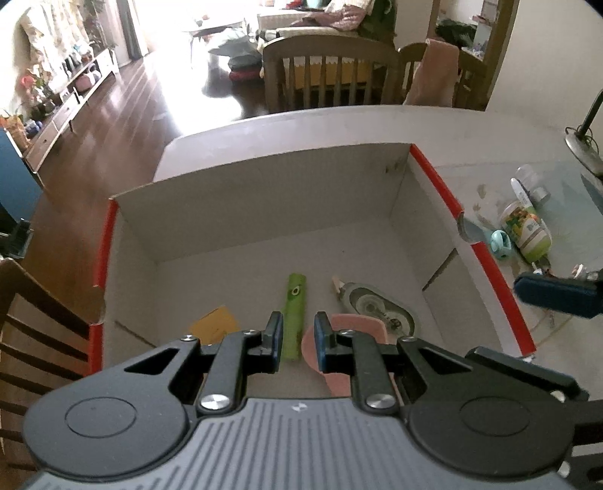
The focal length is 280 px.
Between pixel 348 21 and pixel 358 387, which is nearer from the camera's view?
pixel 358 387

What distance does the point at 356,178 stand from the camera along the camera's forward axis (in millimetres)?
261

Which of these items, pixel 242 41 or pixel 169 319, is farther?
pixel 242 41

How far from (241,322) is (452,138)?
463mm

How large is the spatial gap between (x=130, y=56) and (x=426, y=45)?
14.274 feet

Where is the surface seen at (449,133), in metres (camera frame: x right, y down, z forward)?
(0.279, -0.219, 0.437)

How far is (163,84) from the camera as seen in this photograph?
7.472ft

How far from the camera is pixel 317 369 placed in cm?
21.9

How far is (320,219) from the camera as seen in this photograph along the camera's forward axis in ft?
0.988

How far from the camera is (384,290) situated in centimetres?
27.5

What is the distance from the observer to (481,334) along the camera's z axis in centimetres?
18.3

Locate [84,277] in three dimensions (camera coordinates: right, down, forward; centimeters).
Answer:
(-109.2, 12.9, 113.9)

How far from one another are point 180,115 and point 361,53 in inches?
65.53

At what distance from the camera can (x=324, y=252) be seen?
0.299 metres

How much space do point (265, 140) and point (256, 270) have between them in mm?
230

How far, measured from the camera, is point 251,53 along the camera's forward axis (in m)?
1.867

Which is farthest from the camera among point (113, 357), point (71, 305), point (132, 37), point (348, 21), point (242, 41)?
point (132, 37)

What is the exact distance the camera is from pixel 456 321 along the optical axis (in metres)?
0.218

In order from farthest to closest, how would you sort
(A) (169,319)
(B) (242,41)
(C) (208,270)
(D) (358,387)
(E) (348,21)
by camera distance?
(B) (242,41) → (E) (348,21) → (C) (208,270) → (A) (169,319) → (D) (358,387)

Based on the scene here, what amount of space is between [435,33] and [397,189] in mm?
3571

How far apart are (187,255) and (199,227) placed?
1.82 inches

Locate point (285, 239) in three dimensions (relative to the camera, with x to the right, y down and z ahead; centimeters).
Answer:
(-1.4, -1.4, 30.8)

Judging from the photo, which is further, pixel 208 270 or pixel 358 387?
pixel 208 270
